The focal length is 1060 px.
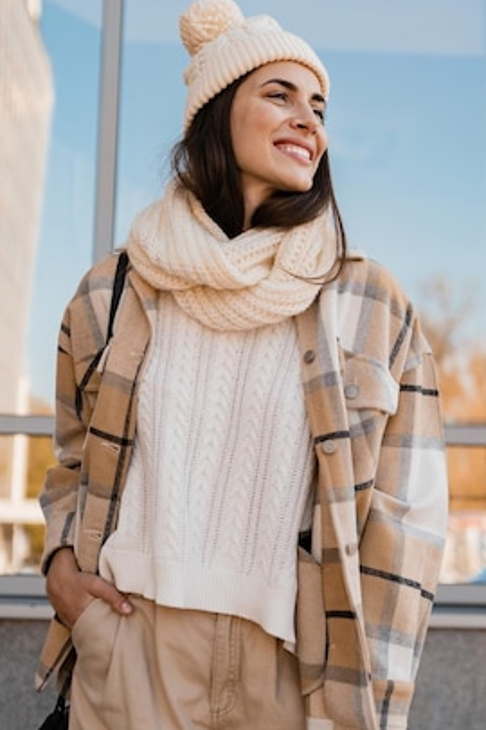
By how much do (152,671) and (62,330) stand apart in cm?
66

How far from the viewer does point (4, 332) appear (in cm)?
384

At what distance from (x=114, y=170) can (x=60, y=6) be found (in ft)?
2.37

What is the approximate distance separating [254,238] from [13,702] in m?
2.00

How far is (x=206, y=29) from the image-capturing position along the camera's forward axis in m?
1.95

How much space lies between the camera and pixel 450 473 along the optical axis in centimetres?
370

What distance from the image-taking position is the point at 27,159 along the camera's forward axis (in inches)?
155

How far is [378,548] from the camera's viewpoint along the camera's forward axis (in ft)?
5.37

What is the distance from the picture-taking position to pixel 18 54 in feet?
13.1

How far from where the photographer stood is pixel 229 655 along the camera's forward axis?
1629 millimetres

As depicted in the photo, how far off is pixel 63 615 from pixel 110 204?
214cm

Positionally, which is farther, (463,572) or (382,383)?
(463,572)

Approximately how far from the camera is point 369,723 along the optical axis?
1561mm

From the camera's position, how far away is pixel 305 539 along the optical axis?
1672mm

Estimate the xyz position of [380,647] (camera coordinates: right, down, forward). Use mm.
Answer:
(209, 429, 1615)

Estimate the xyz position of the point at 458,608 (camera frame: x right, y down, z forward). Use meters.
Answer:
(0.70, 0.79, 3.47)

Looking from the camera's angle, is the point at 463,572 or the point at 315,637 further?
the point at 463,572

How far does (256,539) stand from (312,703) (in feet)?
0.84

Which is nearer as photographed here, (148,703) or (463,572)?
(148,703)

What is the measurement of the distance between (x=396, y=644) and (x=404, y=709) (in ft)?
0.32

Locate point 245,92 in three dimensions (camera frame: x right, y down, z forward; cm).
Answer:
(0, -47, 183)
